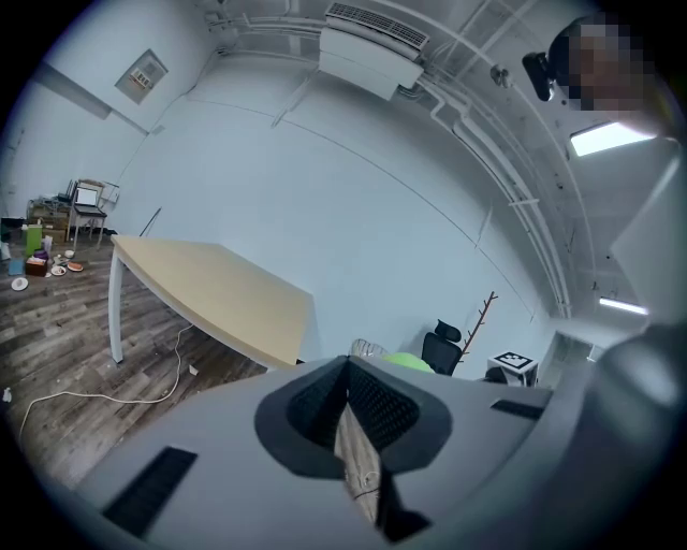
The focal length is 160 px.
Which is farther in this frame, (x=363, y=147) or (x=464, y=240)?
(x=464, y=240)

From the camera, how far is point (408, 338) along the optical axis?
1611 mm

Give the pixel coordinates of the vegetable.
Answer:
(407, 362)

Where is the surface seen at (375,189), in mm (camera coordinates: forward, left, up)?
(1351, -282, 777)

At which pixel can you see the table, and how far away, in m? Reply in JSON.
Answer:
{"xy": [216, 295], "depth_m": 0.549}

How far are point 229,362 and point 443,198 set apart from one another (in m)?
2.491

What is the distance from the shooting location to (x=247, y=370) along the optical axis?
1085 millimetres

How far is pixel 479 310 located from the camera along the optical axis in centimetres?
164.2

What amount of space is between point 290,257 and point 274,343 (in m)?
0.950

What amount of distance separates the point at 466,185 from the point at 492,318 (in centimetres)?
178.8

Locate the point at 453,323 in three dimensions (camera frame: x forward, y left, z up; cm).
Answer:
(167.2, -130.3, -57.8)

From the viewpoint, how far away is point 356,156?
1.286m

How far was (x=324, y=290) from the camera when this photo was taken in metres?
1.426

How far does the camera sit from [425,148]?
4.404 ft

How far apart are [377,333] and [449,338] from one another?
733mm

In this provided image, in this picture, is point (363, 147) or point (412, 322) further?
point (412, 322)

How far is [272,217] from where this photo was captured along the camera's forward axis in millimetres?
1279

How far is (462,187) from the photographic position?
145.1 cm
